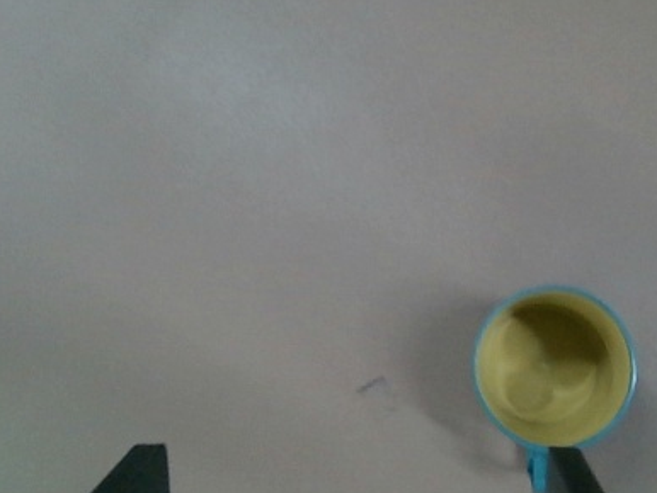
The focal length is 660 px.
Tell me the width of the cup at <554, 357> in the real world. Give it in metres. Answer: My estimate is 0.082m.
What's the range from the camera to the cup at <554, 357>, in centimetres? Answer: Somewhere near 36.4cm.
